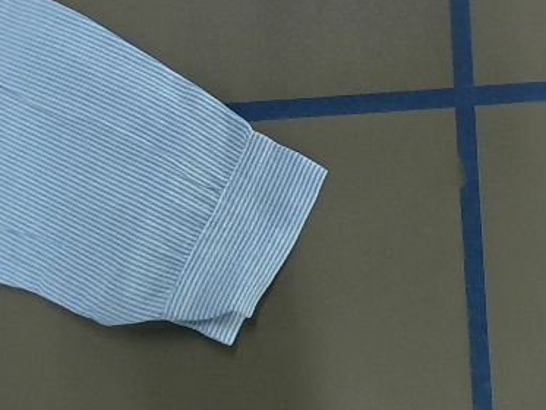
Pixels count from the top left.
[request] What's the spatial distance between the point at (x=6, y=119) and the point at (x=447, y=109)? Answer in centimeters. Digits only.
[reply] 22.8
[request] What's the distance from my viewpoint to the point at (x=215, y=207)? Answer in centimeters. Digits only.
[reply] 34.8
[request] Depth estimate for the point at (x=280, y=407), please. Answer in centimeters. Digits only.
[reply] 34.3
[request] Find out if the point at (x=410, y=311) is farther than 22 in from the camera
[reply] no
